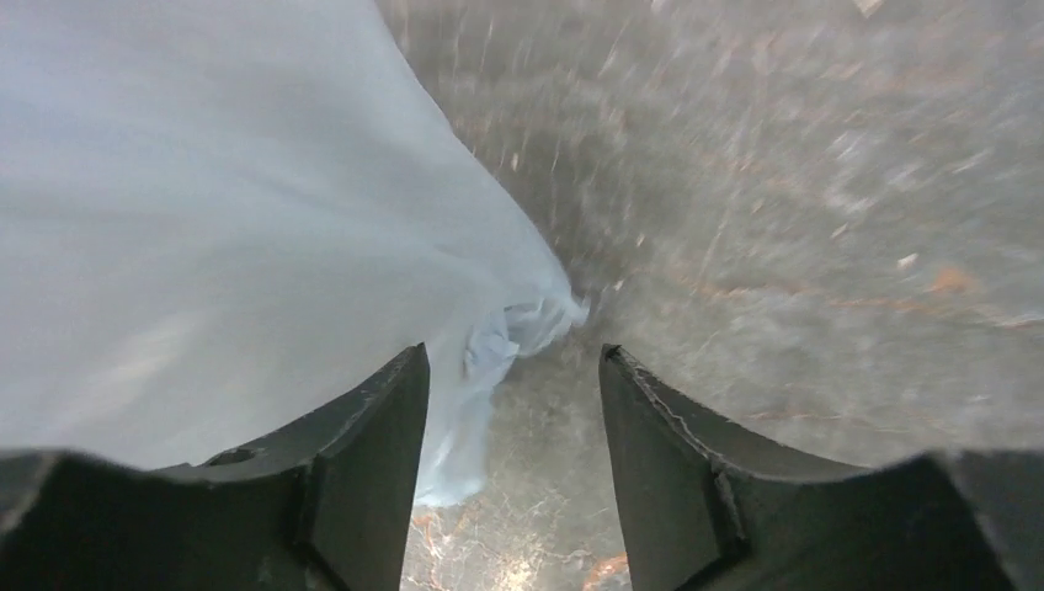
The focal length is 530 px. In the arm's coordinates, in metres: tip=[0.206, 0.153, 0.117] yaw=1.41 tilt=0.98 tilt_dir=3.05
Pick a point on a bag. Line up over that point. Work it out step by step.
Bag: at (262, 230)
Spot straight below the gripper: (537, 351)
Gap right in the image ≈ -0.135 m
Gap up in the image ≈ 0.059 m
Image right, in the arm's axes = (cos(yaw), sin(yaw)) = (cos(1.41), sin(1.41)) = (0.160, 0.987)
Image up, in the arm's axes = (-sin(yaw), cos(yaw)) = (-0.987, 0.160)
Move = gap right × image right + gap up × image up = -0.135 × (0.160, 0.987) + 0.059 × (-0.987, 0.160) = (-0.080, -0.124) m
New position = tip + move = (0.206, 0.153) + (-0.080, -0.124) = (0.126, 0.029) m
Length of the move = √((-0.080)² + (-0.124)²) = 0.148 m
Lined up to begin with (within 0.02 m)? 0.148 ≥ 0.02, so no
